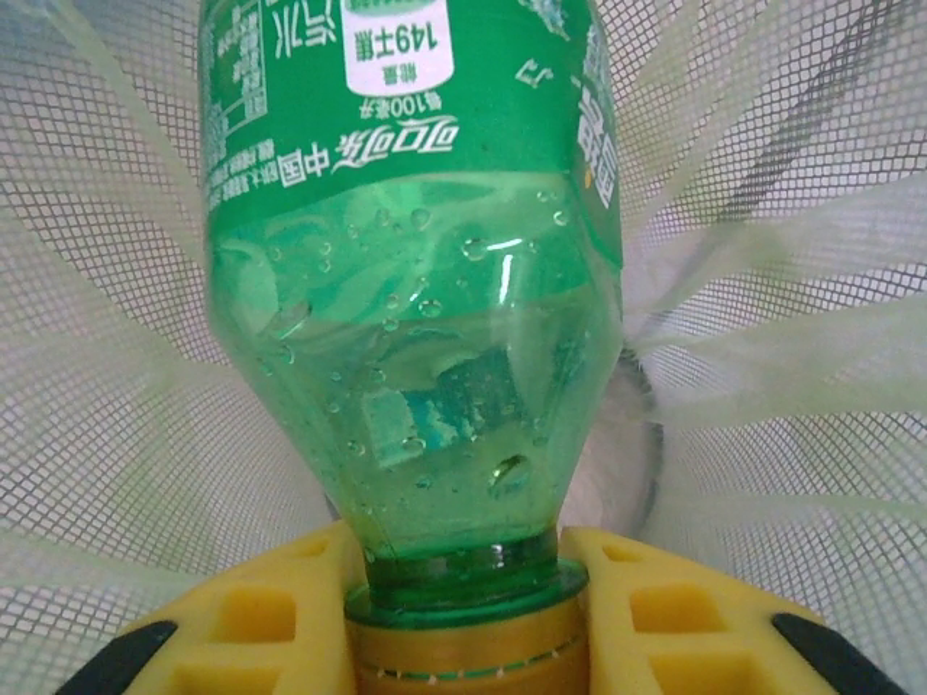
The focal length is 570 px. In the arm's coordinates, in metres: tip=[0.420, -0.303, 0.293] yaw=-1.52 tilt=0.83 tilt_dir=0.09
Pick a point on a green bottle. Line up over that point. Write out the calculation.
Green bottle: at (420, 290)
Where the gripper would land: (473, 558)
Offset right in the image ≈ -0.004 m
Offset up in the image ≈ 0.027 m
Image right, in the arm's axes = (cos(yaw), sin(yaw)) = (cos(-1.52), sin(-1.52)) = (0.051, -0.999)
Image up, in the arm's axes = (-sin(yaw), cos(yaw)) = (0.999, 0.051)
Move = offset right · image right + offset up · image up = -0.004 · (0.051, -0.999) + 0.027 · (0.999, 0.051) = (0.027, 0.005) m
Target = tip + move = (0.420, -0.303) + (0.027, 0.005) = (0.447, -0.298) m
Length of the move = √(0.027² + 0.005²) = 0.027 m
Lined up before moving (within 0.02 m)? 0.027 ≥ 0.02, so no
